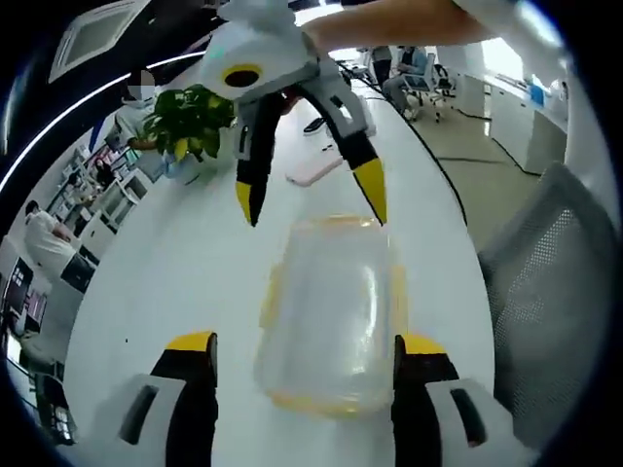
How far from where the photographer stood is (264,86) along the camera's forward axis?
12.0 cm

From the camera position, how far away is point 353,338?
0.200 m

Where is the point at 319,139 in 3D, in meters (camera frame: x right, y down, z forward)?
(0.031, -0.281, 0.526)

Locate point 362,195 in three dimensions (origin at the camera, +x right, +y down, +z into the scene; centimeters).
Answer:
(9.1, -7.7, 33.6)

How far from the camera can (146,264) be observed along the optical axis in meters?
0.403

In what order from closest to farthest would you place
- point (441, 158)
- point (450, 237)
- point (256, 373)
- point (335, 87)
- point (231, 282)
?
point (335, 87) < point (256, 373) < point (450, 237) < point (231, 282) < point (441, 158)

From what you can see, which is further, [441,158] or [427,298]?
[441,158]

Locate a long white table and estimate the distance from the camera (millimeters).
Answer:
[175,263], 364 millimeters

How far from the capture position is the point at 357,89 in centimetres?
89.7

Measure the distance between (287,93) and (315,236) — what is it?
200 millimetres

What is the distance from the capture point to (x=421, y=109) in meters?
2.194

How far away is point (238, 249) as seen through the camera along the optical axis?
334 mm

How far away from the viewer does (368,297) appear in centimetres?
22.5

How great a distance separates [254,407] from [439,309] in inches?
9.28

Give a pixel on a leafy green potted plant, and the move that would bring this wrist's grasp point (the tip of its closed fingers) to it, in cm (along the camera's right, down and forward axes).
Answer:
[189,122], offset (-31.4, -36.5, 28.9)

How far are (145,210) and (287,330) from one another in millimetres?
806

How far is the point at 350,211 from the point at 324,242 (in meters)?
0.070

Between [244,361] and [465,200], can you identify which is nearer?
[244,361]

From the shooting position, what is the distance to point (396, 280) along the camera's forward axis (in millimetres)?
227
